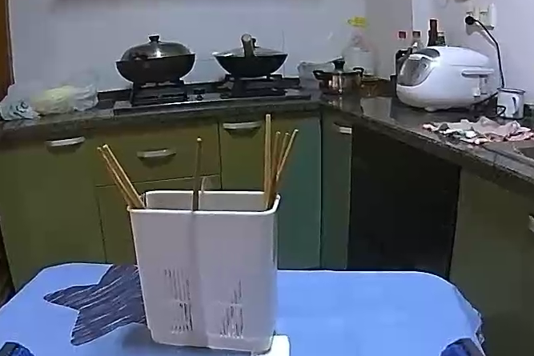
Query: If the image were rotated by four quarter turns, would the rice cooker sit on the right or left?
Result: Right
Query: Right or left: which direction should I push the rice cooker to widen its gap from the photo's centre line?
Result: Right
